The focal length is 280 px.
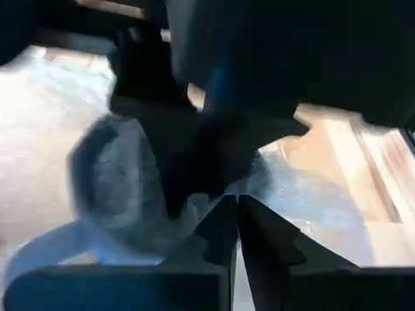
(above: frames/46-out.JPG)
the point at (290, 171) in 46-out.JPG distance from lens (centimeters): 27.6
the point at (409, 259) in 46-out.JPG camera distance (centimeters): 23.7
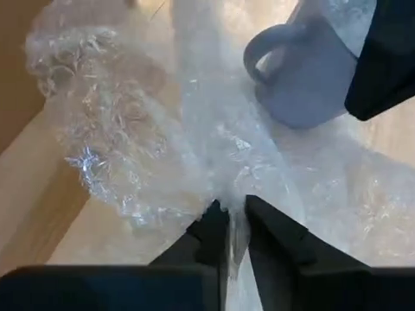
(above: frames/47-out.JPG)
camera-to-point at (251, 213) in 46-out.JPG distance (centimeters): 8.6
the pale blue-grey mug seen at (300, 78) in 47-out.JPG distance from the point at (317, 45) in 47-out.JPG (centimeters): 2.5
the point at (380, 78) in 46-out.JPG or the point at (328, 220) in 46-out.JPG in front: point at (380, 78) in 46-out.JPG
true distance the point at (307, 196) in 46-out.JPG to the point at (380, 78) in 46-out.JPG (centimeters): 22.6
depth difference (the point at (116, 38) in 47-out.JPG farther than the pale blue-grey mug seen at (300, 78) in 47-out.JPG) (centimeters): 2.9
